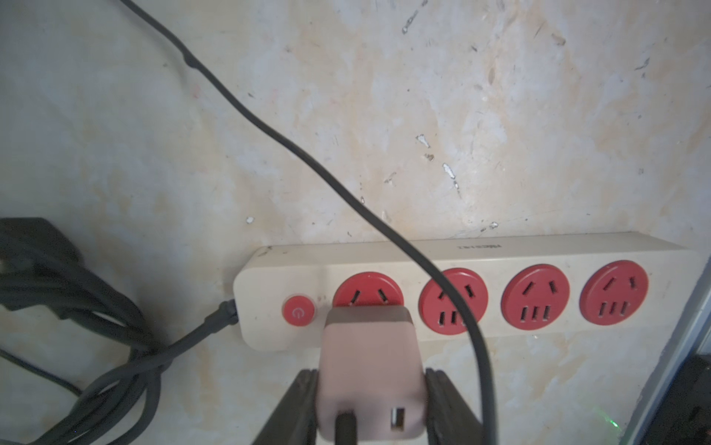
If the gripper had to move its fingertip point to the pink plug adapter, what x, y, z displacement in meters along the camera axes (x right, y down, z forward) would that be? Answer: (0.003, -0.008, -0.011)
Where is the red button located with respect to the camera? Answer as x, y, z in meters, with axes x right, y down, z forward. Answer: (-0.031, 0.036, 0.121)
